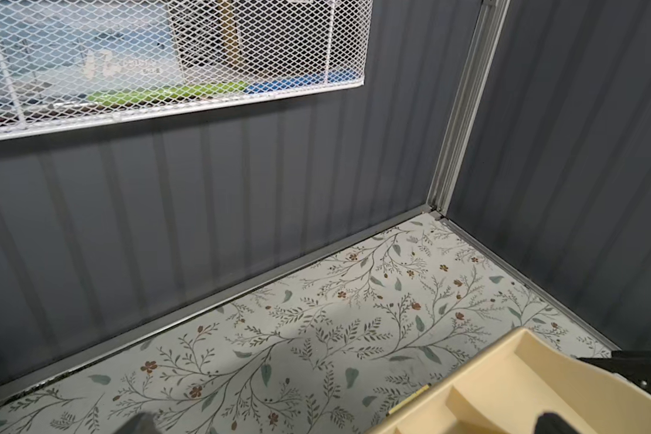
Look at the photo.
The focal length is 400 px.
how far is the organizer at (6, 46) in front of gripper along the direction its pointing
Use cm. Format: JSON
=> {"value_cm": 24.6}
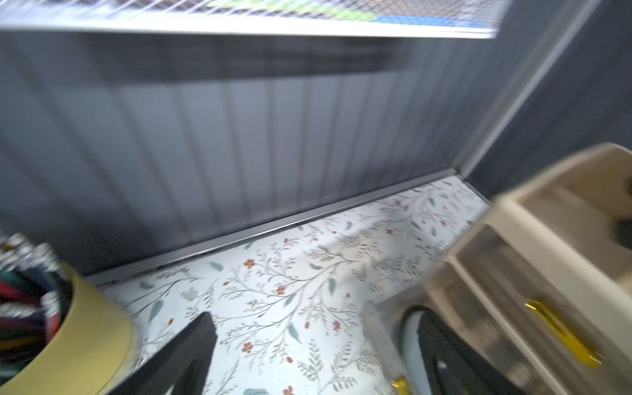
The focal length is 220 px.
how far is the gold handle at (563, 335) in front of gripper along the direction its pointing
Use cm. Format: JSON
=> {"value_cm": 5.5}
